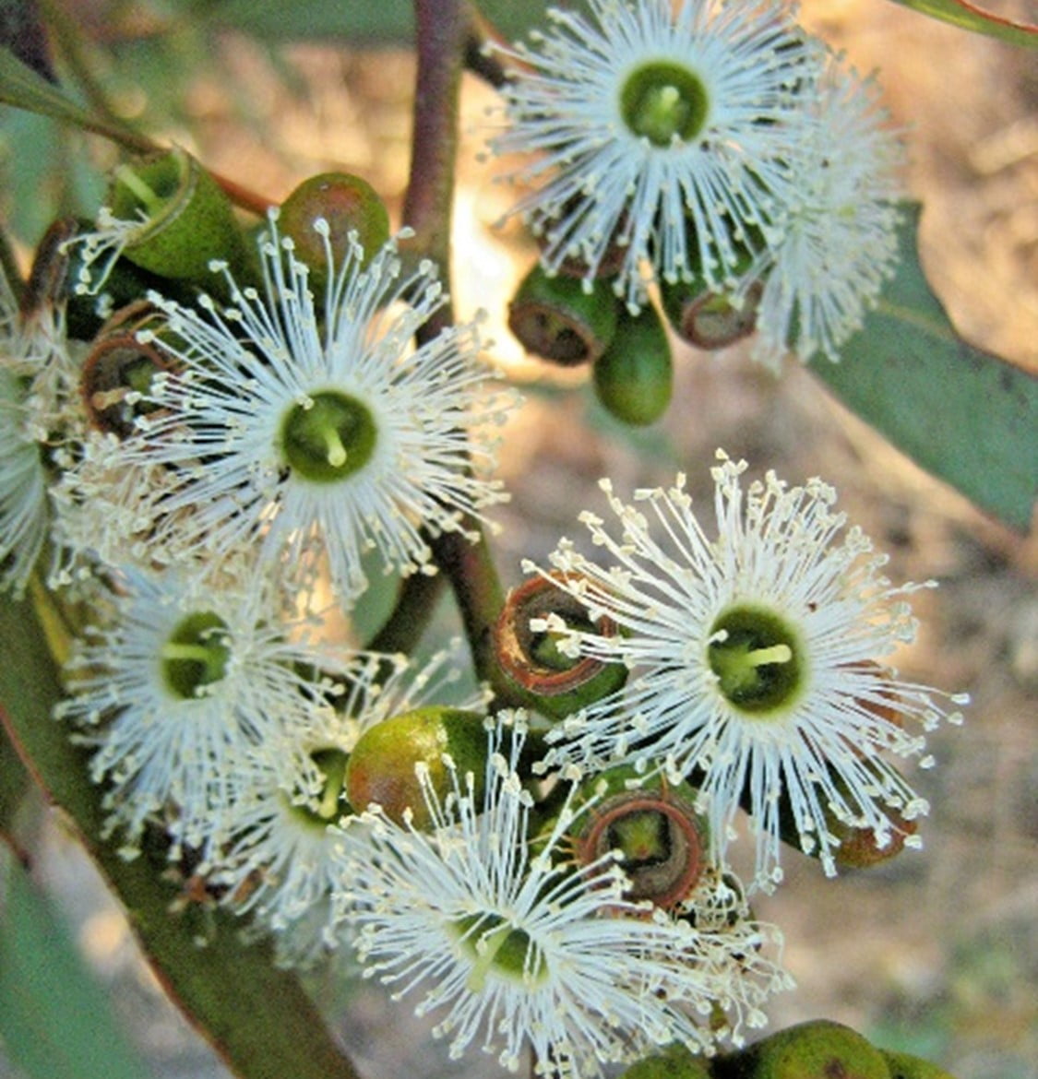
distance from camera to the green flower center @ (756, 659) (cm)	14.1
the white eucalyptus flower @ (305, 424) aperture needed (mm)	24
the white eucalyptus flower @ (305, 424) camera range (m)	0.151
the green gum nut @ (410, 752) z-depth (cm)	13.7
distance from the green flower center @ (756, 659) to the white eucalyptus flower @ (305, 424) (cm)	3.3
